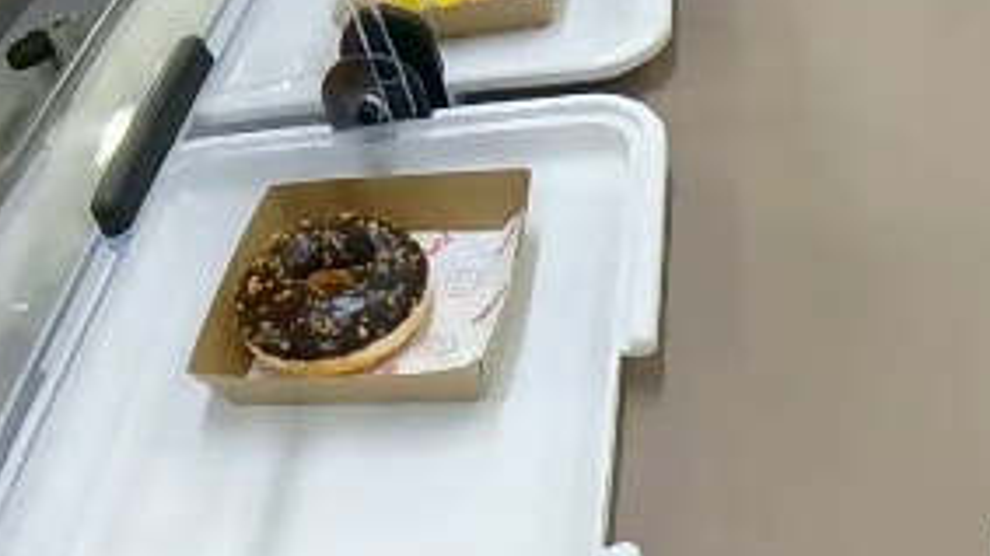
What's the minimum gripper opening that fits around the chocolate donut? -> 92 mm
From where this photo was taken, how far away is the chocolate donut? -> 573 mm
